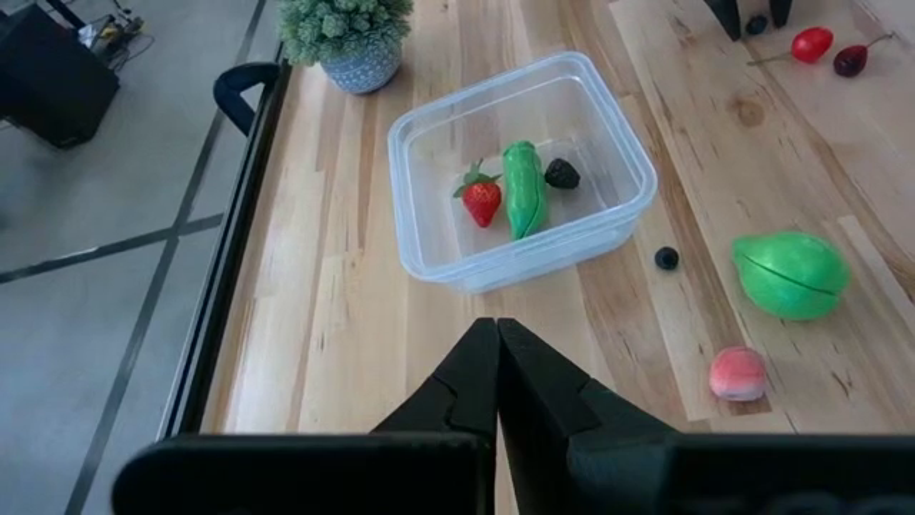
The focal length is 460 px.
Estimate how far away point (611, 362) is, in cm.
28.9
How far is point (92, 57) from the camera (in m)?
3.103
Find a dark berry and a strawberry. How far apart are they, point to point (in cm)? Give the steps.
Dark berry: at (562, 173), depth ≈ 35.9 cm
Strawberry: at (482, 199), depth ≈ 36.4 cm
Difference across the image ≈ 6.5 cm
Depth difference = 36.4 - 35.9 = 0.5 cm
Total distance = √(difference across the image² + depth difference²) = √(6.5² + 0.5²) = 6.5 cm
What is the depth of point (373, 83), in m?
0.516
